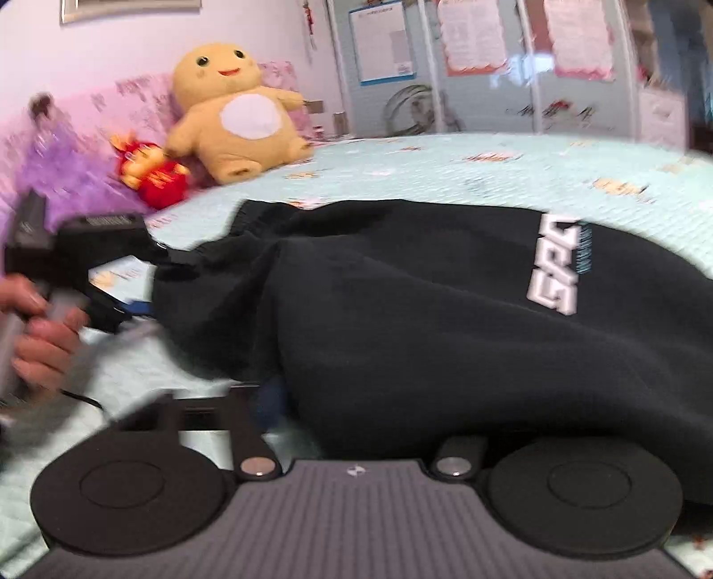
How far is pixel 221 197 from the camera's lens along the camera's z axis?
779 mm

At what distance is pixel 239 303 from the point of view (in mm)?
164

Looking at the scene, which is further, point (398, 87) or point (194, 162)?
point (398, 87)

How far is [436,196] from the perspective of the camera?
0.457m

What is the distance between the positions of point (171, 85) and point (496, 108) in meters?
1.848

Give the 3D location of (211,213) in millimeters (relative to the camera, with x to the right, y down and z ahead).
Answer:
(-307, -162, 627)

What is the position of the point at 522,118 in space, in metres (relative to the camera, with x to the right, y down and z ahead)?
(1.042, -1.102, 1.710)

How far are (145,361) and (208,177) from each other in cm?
99.0

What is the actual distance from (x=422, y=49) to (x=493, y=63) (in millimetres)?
481

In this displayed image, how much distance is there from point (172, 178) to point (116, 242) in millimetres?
763

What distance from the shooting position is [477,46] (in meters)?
1.576

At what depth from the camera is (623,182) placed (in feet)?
1.415

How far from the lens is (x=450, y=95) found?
1.847 m

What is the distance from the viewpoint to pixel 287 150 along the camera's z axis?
3.561 feet

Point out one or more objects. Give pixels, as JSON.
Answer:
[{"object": "white logo", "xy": [556, 267]}]

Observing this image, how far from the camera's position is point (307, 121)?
152.8cm

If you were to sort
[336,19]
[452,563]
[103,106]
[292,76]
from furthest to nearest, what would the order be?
[336,19], [292,76], [103,106], [452,563]

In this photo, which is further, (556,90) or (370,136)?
(370,136)
